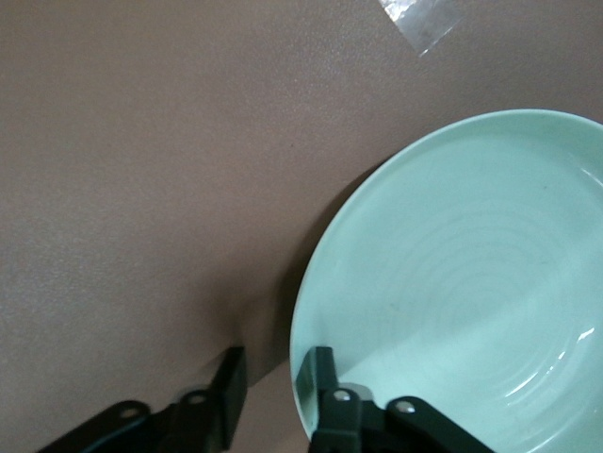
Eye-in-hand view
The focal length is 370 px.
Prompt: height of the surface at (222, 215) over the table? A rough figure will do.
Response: About 0 centimeters.

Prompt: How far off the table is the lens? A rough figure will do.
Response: About 14 centimeters.

